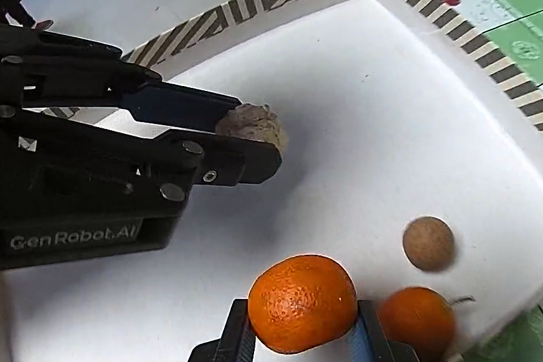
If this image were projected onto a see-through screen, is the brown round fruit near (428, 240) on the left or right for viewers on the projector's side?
Right.

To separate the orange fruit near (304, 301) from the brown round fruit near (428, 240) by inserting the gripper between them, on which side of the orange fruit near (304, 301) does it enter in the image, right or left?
Right.

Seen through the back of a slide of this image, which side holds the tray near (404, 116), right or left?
Left.

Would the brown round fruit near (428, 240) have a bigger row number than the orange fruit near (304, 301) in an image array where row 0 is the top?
No.

